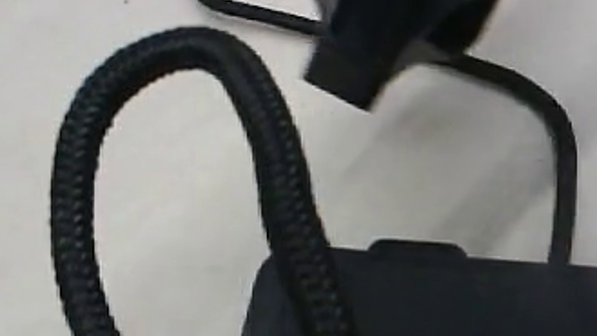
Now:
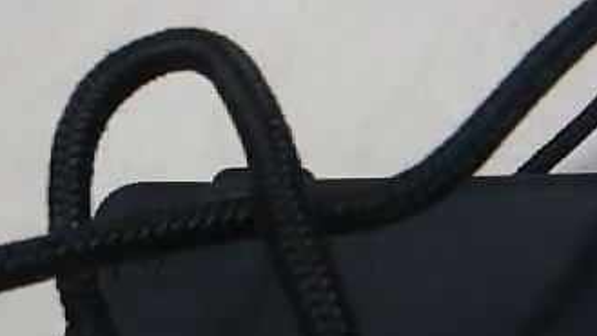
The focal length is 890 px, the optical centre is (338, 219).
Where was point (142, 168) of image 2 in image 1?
hidden
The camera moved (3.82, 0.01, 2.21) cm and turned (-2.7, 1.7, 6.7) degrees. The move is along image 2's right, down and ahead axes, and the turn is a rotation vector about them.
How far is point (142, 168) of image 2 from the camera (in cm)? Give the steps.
In image 1: hidden, so can't triangulate
Estimated depth: about 33.4 cm
